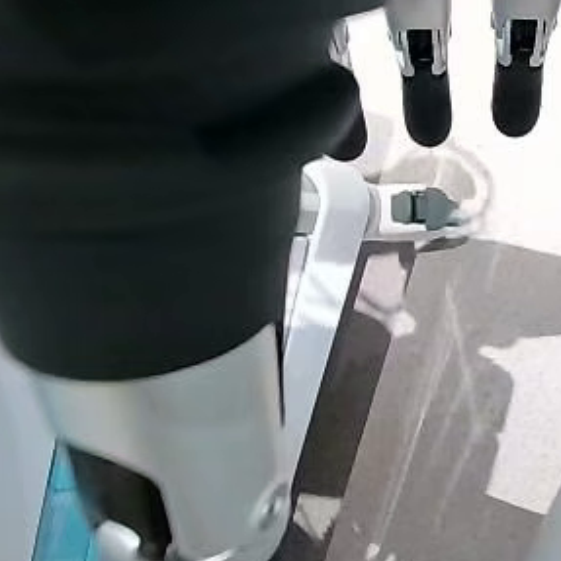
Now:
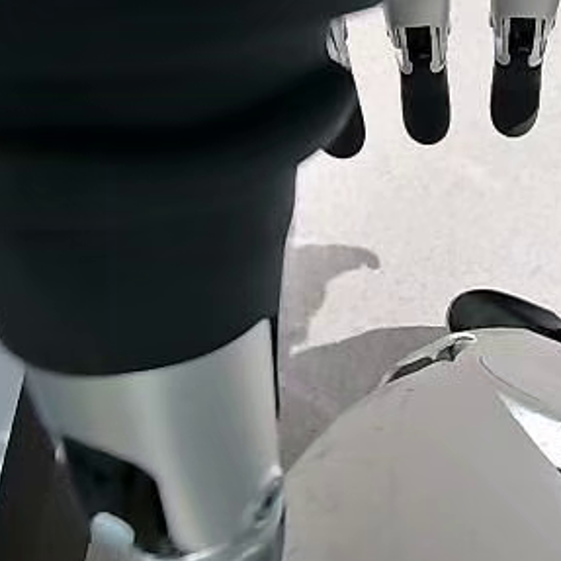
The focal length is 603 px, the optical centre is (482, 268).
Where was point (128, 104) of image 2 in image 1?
on the gripper
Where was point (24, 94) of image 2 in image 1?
on the gripper
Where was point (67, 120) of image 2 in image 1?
on the gripper
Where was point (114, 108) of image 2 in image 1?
on the gripper
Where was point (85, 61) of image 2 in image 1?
on the gripper
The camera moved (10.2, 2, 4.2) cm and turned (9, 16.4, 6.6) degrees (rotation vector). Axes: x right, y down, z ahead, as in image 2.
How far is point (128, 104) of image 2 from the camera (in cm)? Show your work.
Match in image 1: it moves with the camera, so can't triangulate
Depth ≈ 4.6 cm
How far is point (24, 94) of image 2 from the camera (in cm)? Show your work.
Match in image 1: it moves with the camera, so can't triangulate
Depth ≈ 4.4 cm
